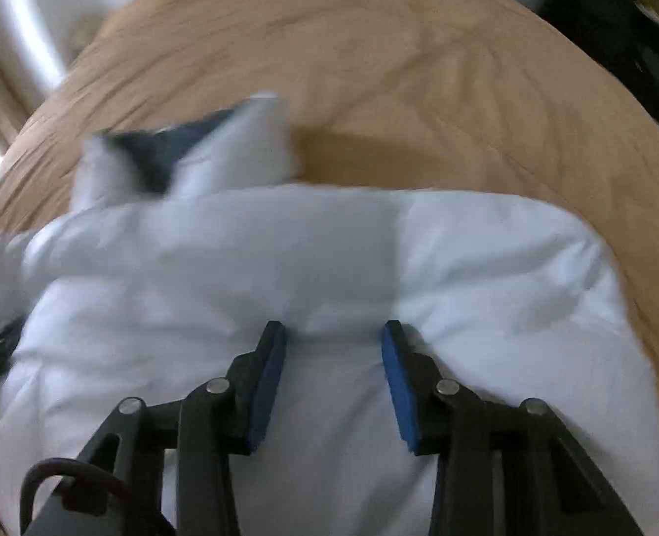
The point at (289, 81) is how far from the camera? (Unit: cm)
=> 28.5 cm
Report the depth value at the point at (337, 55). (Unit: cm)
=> 30.6 cm
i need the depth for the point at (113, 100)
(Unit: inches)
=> 14.1 in
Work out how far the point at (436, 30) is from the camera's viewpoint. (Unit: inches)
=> 13.4 in
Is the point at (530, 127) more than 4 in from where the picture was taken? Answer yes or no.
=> yes
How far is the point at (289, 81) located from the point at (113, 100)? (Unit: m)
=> 0.344 m
